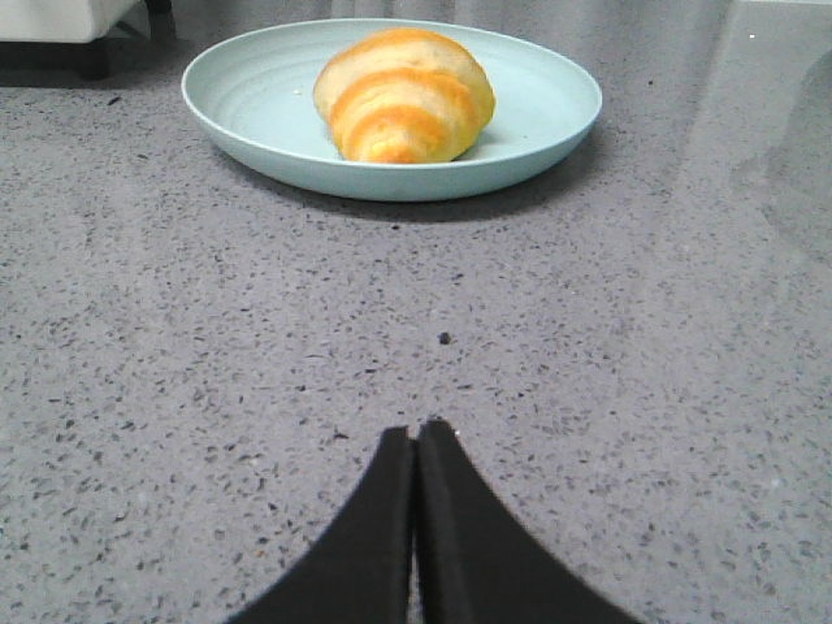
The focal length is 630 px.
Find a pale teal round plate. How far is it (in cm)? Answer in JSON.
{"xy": [247, 90], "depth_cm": 35.2}
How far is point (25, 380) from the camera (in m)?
0.182
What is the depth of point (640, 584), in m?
0.143
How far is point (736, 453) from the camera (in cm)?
17.4
